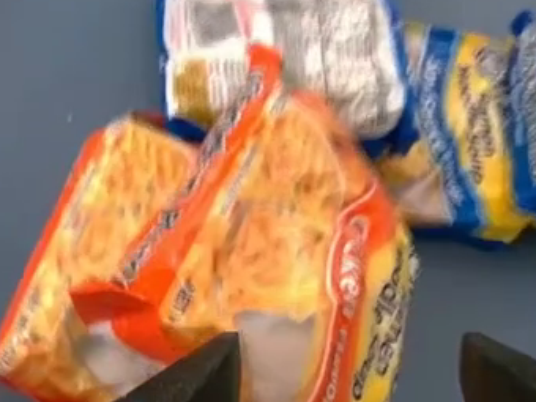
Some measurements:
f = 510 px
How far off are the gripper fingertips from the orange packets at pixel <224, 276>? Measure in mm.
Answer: 39
